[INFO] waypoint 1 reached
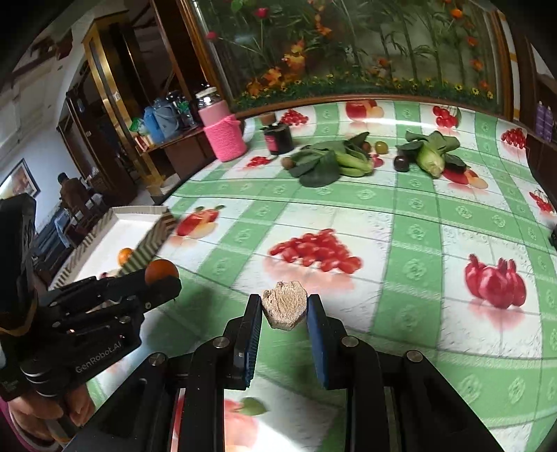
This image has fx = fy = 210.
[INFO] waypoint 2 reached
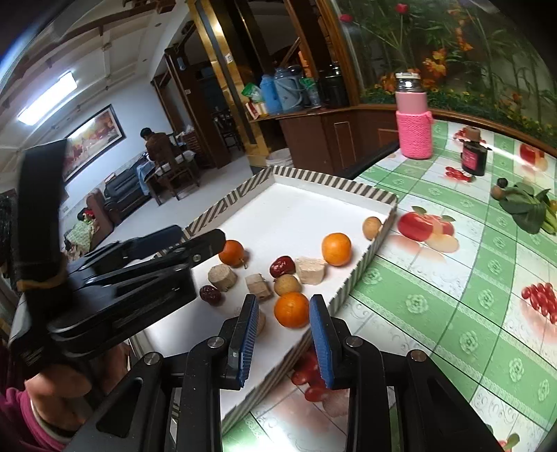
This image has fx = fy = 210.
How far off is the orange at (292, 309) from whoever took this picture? 177mm.
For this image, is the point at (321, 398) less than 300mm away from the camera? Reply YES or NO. YES.
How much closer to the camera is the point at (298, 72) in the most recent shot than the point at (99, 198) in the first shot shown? 1078mm.
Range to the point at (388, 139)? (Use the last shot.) 1102mm.
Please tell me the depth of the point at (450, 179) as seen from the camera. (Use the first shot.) 239mm.
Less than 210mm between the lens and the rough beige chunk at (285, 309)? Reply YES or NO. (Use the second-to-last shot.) YES.
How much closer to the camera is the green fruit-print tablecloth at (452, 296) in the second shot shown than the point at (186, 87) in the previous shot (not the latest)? 959mm.
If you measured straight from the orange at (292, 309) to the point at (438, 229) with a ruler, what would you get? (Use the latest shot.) 209mm.
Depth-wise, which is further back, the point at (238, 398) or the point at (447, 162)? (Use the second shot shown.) The point at (447, 162).
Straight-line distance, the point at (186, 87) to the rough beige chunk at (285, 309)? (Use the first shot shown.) 1689mm.
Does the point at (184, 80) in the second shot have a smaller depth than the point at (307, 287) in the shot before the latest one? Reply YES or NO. NO.
